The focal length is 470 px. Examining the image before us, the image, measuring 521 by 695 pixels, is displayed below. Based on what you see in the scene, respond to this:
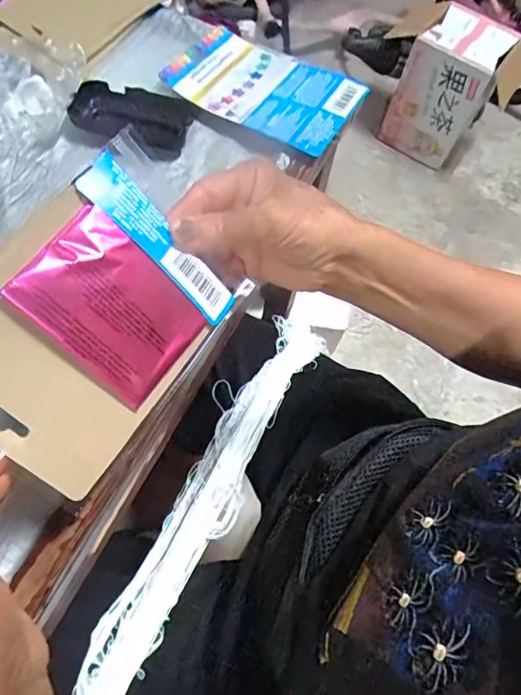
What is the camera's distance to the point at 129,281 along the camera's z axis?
0.27 meters

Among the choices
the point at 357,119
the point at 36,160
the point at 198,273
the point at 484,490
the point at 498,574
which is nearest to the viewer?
the point at 498,574

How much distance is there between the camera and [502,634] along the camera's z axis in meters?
0.20

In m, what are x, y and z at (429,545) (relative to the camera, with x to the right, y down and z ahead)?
(0.090, 0.106, 0.253)

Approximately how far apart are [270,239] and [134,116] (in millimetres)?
257

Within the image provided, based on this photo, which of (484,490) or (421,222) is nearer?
(484,490)

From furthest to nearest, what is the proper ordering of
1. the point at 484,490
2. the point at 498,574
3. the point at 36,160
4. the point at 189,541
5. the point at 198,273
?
the point at 189,541 > the point at 36,160 > the point at 198,273 > the point at 484,490 > the point at 498,574

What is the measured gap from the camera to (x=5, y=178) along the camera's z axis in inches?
16.57

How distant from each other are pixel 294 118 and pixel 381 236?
20.3 cm

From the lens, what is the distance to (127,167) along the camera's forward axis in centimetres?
43.9

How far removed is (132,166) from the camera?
1.440ft

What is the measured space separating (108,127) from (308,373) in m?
0.33

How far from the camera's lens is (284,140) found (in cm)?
44.4

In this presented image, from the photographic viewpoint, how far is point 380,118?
4.490ft

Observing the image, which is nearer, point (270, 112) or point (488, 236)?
point (270, 112)

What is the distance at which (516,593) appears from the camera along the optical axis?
20.6 cm

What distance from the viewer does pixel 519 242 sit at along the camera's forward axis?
1464 mm

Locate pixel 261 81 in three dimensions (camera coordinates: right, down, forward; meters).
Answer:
(0.001, -0.271, 0.483)

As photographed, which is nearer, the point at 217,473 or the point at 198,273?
the point at 198,273

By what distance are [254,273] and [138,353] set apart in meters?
0.12

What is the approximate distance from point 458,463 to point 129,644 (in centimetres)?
35.4

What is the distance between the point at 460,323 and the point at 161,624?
37.7 cm

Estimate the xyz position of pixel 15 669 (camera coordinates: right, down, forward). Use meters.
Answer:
(-0.100, 0.132, 0.194)
